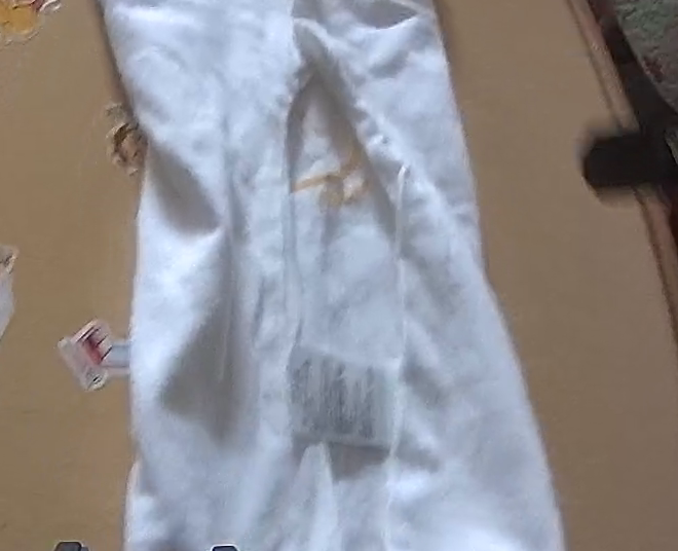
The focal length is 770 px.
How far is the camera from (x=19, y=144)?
0.695 ft

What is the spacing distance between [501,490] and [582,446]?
5.0cm

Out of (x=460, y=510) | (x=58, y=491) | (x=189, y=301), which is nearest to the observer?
(x=58, y=491)

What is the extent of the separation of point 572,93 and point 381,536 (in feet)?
0.793

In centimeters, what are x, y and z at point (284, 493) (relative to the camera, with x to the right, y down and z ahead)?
(-1.4, 5.8, 20.0)

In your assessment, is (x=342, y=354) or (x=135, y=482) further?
(x=342, y=354)

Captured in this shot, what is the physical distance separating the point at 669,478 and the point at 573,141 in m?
0.151

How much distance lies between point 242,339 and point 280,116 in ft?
0.269

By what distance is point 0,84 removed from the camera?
0.218m

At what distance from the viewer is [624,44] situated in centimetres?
98.0

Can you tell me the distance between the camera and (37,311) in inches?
7.63

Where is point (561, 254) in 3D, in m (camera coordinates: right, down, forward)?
(0.090, -0.010, 0.303)

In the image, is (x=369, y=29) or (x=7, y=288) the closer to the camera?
(x=7, y=288)

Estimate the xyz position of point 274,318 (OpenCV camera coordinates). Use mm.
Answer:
(-18, 12, 220)

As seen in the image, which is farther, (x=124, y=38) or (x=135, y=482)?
(x=124, y=38)

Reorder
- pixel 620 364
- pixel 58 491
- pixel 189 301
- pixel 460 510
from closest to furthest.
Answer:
pixel 58 491 < pixel 189 301 < pixel 460 510 < pixel 620 364

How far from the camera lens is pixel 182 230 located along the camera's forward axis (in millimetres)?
211

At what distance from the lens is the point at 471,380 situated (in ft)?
0.815

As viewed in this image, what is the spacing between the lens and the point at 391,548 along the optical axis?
21.2cm

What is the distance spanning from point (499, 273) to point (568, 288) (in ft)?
0.119

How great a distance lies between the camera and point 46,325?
193 mm

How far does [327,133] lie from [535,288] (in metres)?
0.097

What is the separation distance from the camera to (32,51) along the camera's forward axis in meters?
0.228
